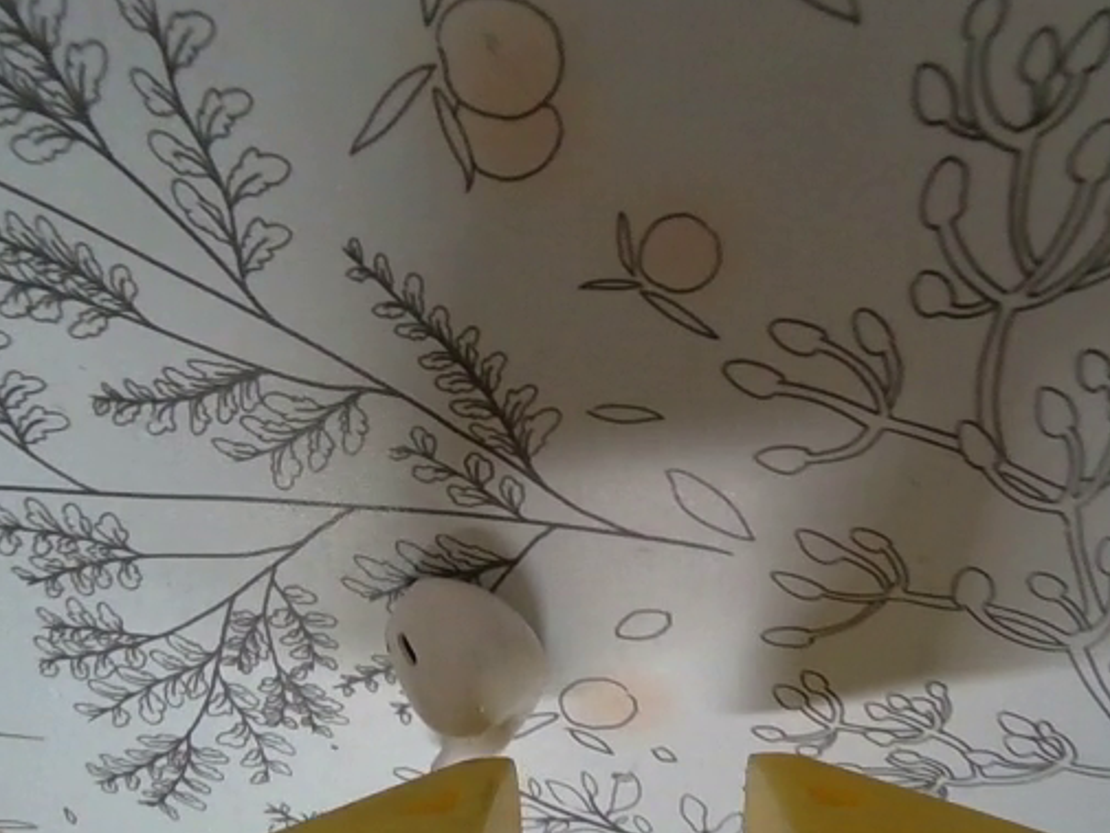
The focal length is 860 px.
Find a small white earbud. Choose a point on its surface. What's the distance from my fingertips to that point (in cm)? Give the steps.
Where the fingertips would meet: pixel (632, 794), depth ≈ 9.3 cm
Small white earbud: pixel (467, 656), depth ≈ 9.0 cm
Forward = object depth - fingertip depth = 9.0 - 9.3 = -0.3 cm
Right of the fingertips ≈ -1.7 cm
Down from the fingertips ≈ -1.6 cm
Straight-line distance = sqrt(forward^2 + right^2 + down^2) = sqrt((-0.3)^2 + (-1.7)^2 + (-1.6)^2) = 2.4 cm
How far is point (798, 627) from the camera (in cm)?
9.3
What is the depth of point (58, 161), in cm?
6.9
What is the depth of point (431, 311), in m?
0.07
